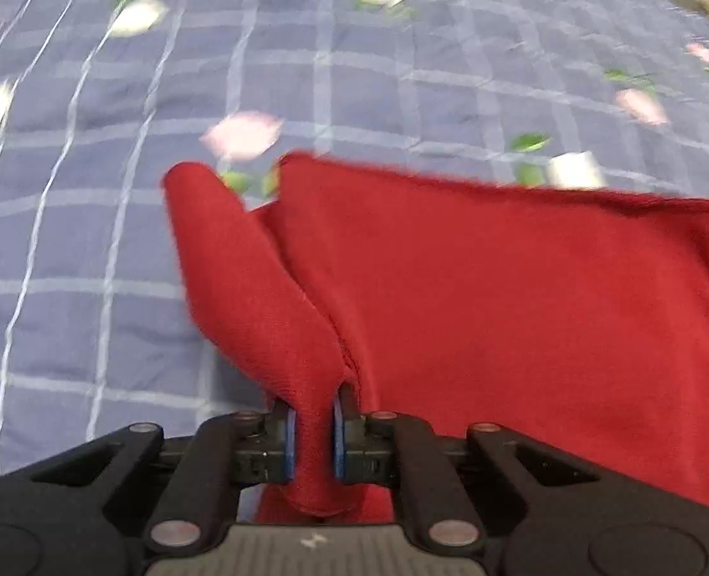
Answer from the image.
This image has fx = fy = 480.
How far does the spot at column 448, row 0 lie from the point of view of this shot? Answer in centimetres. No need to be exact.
42 cm.

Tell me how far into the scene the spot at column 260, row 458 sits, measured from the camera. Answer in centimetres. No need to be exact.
I'd estimate 10 cm.

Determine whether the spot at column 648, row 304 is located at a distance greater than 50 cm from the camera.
no

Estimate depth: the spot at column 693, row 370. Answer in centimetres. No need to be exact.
Depth: 27 cm.

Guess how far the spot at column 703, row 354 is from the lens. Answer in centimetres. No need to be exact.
About 28 cm.

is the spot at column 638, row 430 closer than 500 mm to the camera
yes

